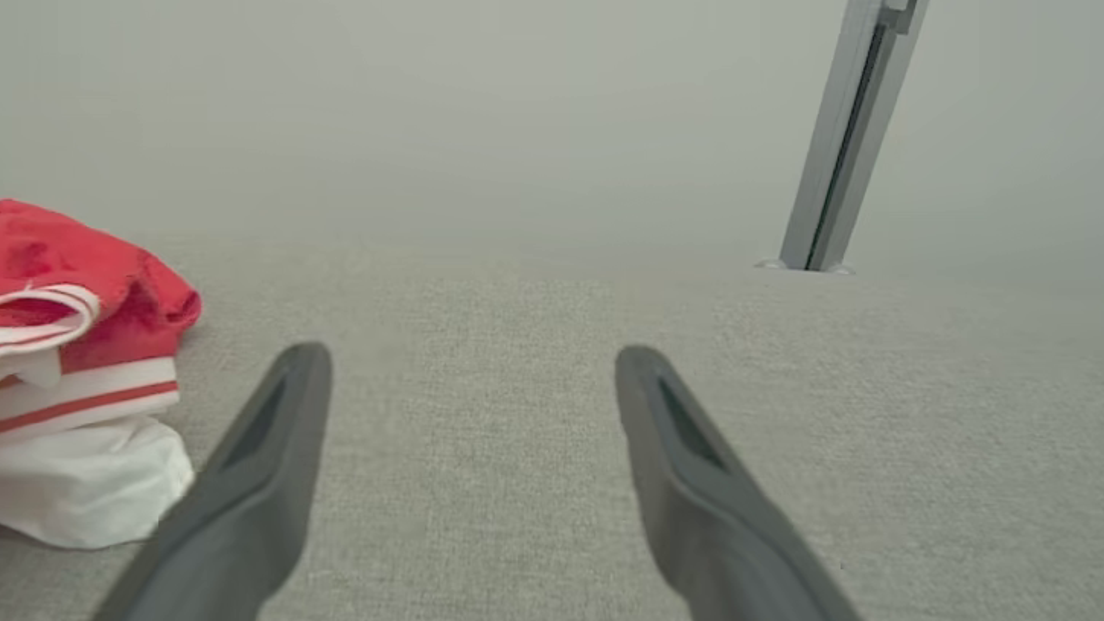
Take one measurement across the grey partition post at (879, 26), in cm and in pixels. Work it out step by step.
Physical span ~ 6.5 cm
Edge pixels: (843, 17), (914, 35)
Span in the image = sqrt((914 - 843)**2 + (35 - 17)**2) = 73 px
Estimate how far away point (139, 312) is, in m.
0.251
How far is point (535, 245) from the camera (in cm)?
77.0
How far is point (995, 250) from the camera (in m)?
0.734
